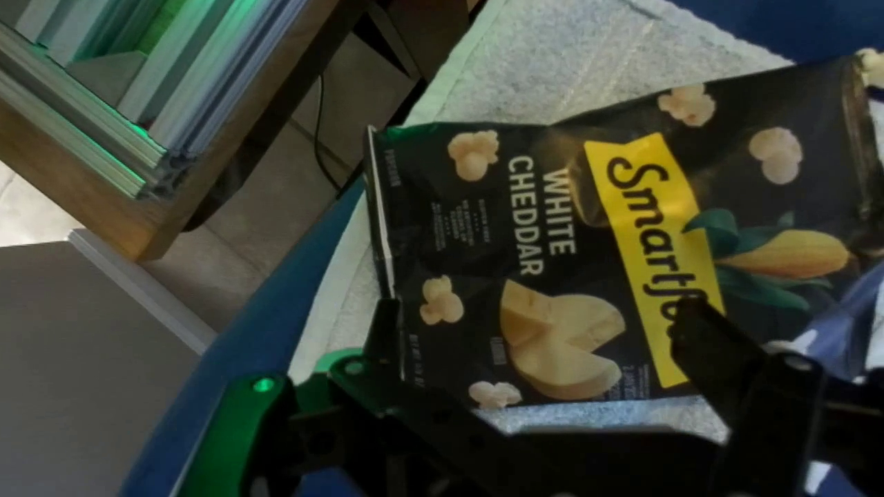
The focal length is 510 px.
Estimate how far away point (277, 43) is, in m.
0.316
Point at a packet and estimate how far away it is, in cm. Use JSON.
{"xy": [695, 192], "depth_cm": 17.3}
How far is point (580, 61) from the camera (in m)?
0.213
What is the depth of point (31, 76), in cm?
29.6
